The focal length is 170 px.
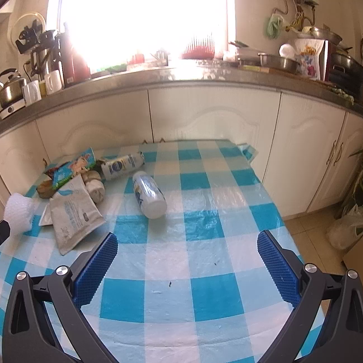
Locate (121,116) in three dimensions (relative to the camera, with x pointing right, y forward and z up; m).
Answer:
(-0.172, 0.448, 0.184)

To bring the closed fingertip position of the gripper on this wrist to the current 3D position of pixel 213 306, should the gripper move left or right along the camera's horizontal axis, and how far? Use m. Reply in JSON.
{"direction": "right", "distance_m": 0.028}

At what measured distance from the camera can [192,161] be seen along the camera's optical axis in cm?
40.9

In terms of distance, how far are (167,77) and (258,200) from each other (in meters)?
0.354

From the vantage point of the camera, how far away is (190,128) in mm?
490

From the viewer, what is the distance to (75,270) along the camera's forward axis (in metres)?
0.066

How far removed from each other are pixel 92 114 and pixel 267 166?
0.625 meters

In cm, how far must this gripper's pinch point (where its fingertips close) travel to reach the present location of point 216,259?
10.4

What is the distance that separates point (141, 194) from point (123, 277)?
127 mm

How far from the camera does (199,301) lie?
159 millimetres

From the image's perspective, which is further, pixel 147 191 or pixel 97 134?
pixel 97 134

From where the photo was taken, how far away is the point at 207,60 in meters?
0.754

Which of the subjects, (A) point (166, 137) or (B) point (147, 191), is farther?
(A) point (166, 137)

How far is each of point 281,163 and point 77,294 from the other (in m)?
0.707

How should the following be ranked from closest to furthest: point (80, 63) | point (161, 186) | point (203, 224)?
point (203, 224), point (161, 186), point (80, 63)

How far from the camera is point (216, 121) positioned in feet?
1.581

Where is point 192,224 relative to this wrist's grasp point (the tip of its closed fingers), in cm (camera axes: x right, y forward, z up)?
(0.9, 12.8, -2.5)

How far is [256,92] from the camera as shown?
0.426 meters

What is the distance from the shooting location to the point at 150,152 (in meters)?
0.454

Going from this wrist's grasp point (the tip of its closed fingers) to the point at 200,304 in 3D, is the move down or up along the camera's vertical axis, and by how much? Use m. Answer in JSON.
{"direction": "down", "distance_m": 0.099}

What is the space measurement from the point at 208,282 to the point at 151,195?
145mm

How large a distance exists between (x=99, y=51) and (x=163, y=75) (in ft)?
2.355

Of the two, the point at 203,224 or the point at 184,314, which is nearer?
the point at 184,314

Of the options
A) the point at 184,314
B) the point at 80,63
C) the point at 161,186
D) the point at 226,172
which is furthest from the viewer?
the point at 80,63

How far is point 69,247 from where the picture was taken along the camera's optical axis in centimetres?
21.3

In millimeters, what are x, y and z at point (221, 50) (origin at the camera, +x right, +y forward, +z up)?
(222, 767, 763)

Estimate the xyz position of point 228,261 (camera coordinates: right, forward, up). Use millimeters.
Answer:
(60, 199, -104)
